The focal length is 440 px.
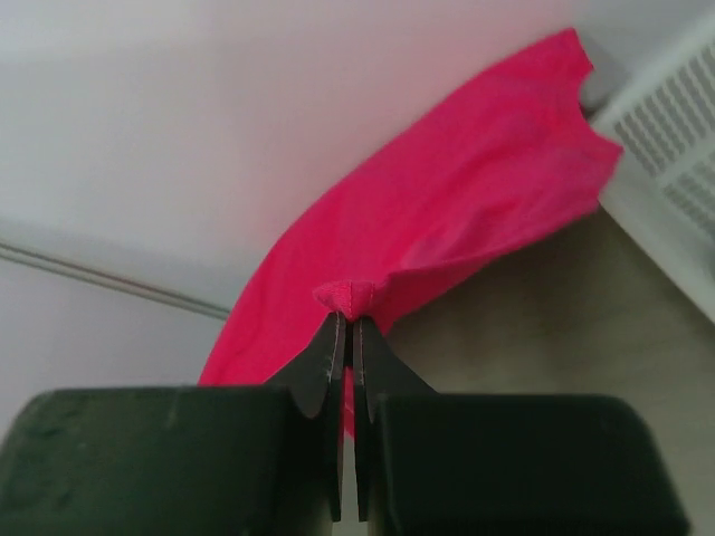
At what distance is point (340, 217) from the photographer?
1.782ft

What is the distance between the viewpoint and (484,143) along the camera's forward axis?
1.435 feet

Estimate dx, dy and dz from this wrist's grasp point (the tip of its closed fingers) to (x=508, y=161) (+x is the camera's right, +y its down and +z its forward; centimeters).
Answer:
(14.3, -11.8, 26.0)

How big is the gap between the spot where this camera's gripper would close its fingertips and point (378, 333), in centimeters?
3.2

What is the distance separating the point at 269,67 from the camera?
510 mm

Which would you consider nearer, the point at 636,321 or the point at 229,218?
the point at 636,321

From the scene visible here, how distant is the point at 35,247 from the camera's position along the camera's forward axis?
848mm

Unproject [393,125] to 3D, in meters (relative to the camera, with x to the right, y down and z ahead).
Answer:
(0.047, -0.191, 0.588)

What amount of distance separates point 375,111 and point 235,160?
22.4cm

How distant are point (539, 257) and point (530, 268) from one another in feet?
0.055

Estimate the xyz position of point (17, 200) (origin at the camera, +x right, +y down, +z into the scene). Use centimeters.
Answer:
(-57.1, -11.2, 72.3)

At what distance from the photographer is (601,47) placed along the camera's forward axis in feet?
1.606

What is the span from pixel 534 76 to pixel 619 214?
19.3cm

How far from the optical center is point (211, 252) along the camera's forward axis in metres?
0.876

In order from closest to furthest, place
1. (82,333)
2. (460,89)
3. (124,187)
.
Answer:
(460,89) < (124,187) < (82,333)

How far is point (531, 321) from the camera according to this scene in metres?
0.503

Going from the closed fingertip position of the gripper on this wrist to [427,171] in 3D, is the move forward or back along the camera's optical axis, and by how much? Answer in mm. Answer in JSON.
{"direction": "forward", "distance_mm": 332}

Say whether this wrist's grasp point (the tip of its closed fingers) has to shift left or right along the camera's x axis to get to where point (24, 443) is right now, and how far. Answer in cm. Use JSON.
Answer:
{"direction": "left", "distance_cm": 2.2}

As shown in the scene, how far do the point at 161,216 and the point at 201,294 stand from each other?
0.316 meters

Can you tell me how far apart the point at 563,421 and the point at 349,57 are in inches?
20.87

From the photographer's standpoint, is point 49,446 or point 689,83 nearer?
point 49,446

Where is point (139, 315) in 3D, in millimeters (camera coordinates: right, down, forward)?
(-479, 104, 946)

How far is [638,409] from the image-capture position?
40.0 cm

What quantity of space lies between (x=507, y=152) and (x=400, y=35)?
18.4 centimetres

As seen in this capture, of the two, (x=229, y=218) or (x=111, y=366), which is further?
(x=111, y=366)

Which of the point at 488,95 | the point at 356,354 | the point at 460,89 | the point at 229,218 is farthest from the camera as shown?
the point at 229,218

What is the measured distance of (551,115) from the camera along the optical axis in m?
0.414
